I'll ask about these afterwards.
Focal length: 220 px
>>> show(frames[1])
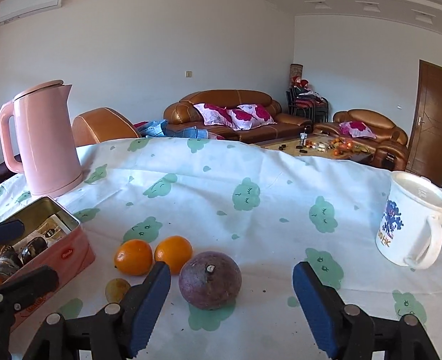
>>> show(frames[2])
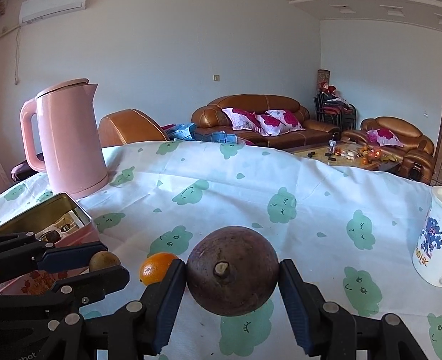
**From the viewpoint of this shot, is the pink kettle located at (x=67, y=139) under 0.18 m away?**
No

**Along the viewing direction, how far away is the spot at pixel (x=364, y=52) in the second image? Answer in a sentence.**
I'd estimate 2.97 m.

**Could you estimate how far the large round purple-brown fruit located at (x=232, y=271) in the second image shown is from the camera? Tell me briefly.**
Approximately 0.09 m.

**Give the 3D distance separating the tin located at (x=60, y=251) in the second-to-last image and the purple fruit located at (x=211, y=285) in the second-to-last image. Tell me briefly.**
roughly 0.16 m

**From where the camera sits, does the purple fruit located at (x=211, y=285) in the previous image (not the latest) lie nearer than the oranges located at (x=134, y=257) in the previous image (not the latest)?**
Yes

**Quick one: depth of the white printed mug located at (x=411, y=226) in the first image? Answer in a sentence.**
It's about 0.17 m away.

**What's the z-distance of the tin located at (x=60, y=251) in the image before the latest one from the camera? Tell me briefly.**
0.17 m.

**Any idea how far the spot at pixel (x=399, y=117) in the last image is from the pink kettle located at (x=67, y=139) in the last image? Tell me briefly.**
About 4.31 m apart.

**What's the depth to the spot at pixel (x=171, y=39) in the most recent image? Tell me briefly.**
Around 2.28 m.

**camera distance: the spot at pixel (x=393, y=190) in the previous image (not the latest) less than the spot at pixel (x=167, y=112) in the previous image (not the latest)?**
Yes

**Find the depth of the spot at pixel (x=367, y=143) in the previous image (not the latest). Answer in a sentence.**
That's 2.51 m.

